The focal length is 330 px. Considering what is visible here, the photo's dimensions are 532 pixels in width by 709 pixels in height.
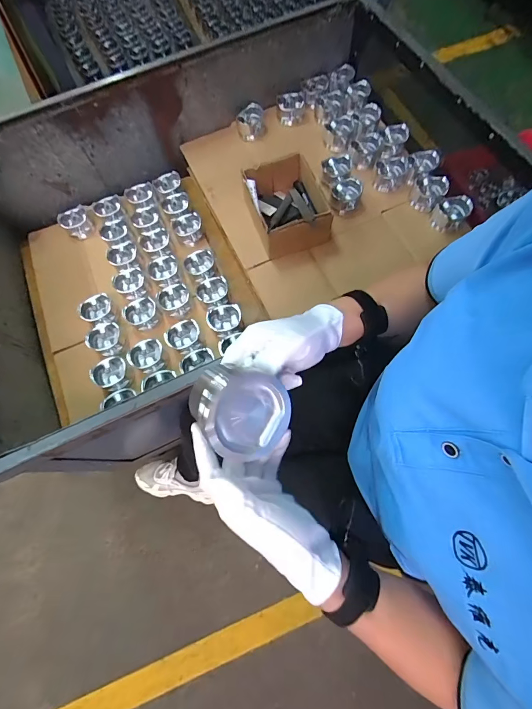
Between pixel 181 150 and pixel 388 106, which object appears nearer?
pixel 181 150

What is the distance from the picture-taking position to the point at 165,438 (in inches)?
36.35

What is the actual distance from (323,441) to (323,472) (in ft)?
0.18

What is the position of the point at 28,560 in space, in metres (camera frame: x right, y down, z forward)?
(-0.741, 0.643, 1.036)

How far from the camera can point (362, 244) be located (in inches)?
30.74

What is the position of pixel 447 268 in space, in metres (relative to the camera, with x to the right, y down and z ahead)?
(0.199, -0.094, 0.364)

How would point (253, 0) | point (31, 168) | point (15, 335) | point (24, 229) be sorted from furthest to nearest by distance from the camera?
1. point (253, 0)
2. point (24, 229)
3. point (31, 168)
4. point (15, 335)

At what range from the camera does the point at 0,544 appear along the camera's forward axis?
103.3 centimetres

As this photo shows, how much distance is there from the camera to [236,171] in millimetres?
893

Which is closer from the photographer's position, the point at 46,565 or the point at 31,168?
the point at 31,168

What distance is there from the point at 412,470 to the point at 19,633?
132.2 centimetres

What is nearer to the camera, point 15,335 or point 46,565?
point 15,335

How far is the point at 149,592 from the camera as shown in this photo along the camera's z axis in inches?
40.73

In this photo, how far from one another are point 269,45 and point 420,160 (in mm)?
458

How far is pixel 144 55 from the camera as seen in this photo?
1.21 metres

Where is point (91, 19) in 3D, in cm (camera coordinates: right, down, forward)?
(-66.4, -127.4, 126.1)

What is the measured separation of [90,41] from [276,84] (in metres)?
0.87

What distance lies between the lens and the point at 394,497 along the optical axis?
0.29m

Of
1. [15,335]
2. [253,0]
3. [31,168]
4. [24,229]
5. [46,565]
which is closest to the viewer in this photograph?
[15,335]

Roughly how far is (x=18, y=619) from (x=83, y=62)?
1851mm

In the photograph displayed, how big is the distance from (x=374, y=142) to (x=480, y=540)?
2.956 feet

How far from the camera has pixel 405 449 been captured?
0.900 feet

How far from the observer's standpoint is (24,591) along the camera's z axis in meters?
1.01
